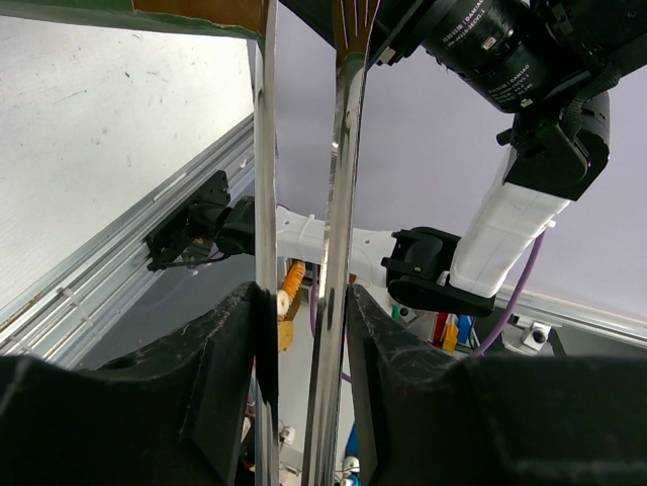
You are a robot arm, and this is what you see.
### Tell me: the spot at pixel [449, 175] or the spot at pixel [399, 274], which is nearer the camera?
spot at pixel [399, 274]

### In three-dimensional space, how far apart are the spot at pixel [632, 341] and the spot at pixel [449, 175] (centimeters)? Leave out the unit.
50.7

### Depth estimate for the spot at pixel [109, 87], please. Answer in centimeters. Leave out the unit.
45.2

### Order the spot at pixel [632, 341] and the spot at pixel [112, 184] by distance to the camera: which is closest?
spot at pixel [112, 184]

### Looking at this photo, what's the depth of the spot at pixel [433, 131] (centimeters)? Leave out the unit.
71.0

